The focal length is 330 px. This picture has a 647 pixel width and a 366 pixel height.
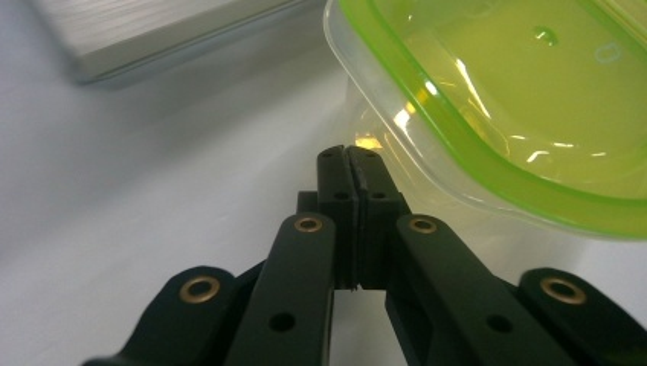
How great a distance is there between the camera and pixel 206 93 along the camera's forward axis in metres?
0.125

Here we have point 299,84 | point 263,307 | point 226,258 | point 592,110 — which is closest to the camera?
point 263,307

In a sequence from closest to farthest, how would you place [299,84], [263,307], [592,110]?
[263,307] < [299,84] < [592,110]

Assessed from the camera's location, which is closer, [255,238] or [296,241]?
[296,241]

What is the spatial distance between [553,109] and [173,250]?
0.182 metres

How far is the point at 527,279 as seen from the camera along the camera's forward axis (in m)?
0.061

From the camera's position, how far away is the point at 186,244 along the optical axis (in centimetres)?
10.1

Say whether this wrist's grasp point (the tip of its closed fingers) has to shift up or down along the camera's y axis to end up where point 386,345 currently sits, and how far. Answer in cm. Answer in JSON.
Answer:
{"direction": "down", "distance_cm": 4.7}

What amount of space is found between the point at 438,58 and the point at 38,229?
170 millimetres

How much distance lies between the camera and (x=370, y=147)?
12.4 cm

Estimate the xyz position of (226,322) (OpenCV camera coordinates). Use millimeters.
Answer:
(-17, 24, 57)

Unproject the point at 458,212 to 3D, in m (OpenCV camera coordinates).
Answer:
(0.046, 0.010, 0.113)

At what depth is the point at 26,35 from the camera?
0.119m

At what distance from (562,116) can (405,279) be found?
0.146 m

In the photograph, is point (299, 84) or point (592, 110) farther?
point (592, 110)

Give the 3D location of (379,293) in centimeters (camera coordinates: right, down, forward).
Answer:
(1.7, 3.5, 10.4)

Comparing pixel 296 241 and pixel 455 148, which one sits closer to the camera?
pixel 296 241

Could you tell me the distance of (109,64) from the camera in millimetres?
112

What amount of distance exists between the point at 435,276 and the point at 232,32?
0.129 metres

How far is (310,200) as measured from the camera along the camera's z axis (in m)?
0.089

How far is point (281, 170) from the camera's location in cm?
11.8

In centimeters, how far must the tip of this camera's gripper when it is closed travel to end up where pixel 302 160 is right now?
2.3

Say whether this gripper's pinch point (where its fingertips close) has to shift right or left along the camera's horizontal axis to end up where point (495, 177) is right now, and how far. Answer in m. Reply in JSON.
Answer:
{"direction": "right", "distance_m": 0.053}

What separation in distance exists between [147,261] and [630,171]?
0.678 feet

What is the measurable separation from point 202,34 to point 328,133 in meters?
0.063

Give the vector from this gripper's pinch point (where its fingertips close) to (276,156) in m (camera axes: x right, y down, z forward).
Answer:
(-0.027, -0.012, 0.009)

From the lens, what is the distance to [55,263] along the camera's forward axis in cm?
9.2
